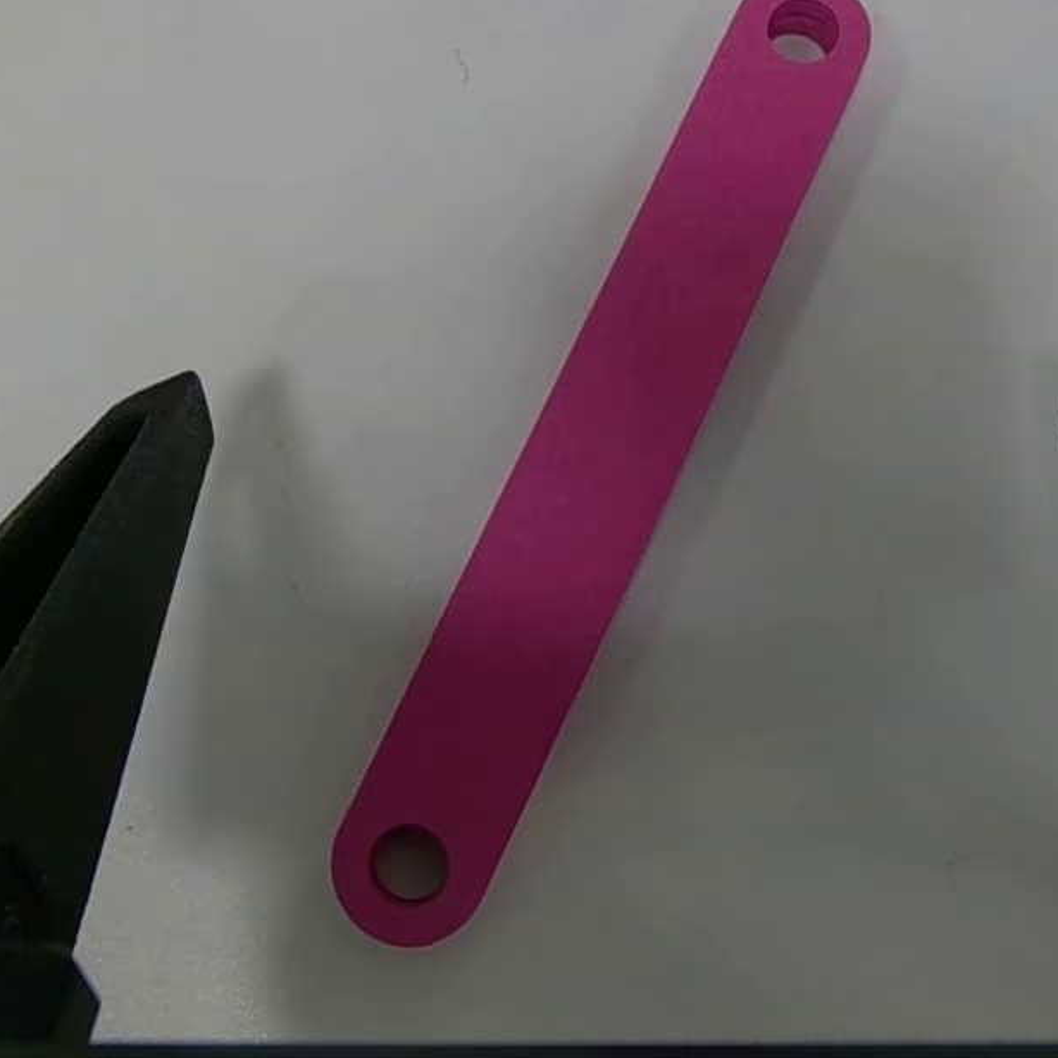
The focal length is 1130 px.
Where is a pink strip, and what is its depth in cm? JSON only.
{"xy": [469, 736], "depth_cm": 12.9}
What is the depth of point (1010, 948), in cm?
12.7
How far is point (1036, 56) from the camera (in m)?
0.150
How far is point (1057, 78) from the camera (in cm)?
15.0
